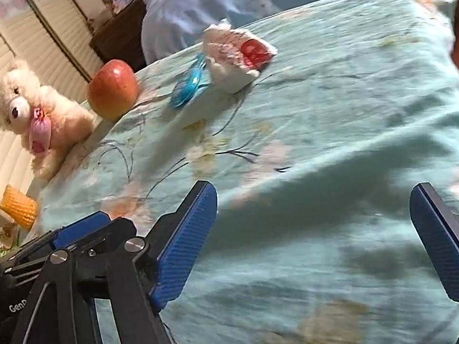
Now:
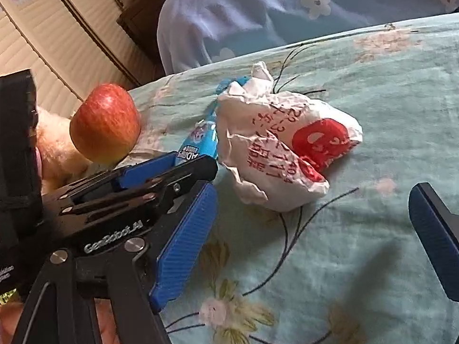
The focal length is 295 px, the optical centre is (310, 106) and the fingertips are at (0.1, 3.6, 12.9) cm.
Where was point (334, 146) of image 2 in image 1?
[261, 54]
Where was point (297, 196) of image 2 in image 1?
[241, 79]
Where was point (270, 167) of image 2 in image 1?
[228, 59]
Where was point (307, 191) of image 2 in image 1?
[246, 74]
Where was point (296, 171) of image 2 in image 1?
[241, 61]
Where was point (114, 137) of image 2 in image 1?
[122, 94]
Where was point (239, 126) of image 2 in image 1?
[215, 41]
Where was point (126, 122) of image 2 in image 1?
[130, 84]
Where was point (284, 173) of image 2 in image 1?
[235, 62]
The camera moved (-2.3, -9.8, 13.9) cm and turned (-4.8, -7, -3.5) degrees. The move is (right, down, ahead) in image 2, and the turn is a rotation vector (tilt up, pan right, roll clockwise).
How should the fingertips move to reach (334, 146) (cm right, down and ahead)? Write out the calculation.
Match in image 1: (261, 54)
Lens distortion: small
With the camera's turn undone = (261, 54) rotated by (4.8, 7, 3.5) degrees = (301, 27)
Parallax in y = 27 - 146 = -119 px
Pixels from centre = 27 - 106 = -79 px
Depth = (focal length * move down - pixels from centre * move ahead) / parallax = (295 * (-9.8) - (-79) * 13.9) / (-119) = (-2891 - (-1098.1)) / (-119) = -1792.9 / (-119) = 15.1 cm
Right of the camera = (x - centre x) * depth / focal length = (334 - 310) * 15.1 / 295 = 1.2 cm
Down from the camera = (y - centre y) * depth / focal length = (146 - 106) * 15.1 / 295 = 2.0 cm
From the fingertips = (right, down, depth) - fingertips = (1.2, 2.0, 15.1) - (0.1, 3.6, 12.9) = (1.1, -1.6, 2.2) cm
Between the fingers? no
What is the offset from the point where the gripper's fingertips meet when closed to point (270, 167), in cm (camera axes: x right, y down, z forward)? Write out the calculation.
Match in image 1: (228, 59)
Lens distortion: small
With the camera's turn undone = (228, 59) rotated by (4.8, 7, 3.5) degrees = (268, 31)
Parallax in y = 31 - 167 = -136 px
Pixels from centre = 31 - 106 = -75 px
Depth = (focal length * move down - pixels from centre * move ahead) / parallax = (295 * (-9.8) - (-75) * 13.9) / (-136) = (-2891 - (-1042.5)) / (-136) = -1848.5 / (-136) = 13.6 cm
Right of the camera = (x - centre x) * depth / focal length = (270 - 310) * 13.6 / 295 = -1.8 cm
Down from the camera = (y - centre y) * depth / focal length = (167 - 106) * 13.6 / 295 = 2.8 cm
From the fingertips = (right, down, depth) - fingertips = (-1.8, 2.8, 13.6) - (0.1, 3.6, 12.9) = (-1.9, -0.8, 0.7) cm
Between the fingers? maybe
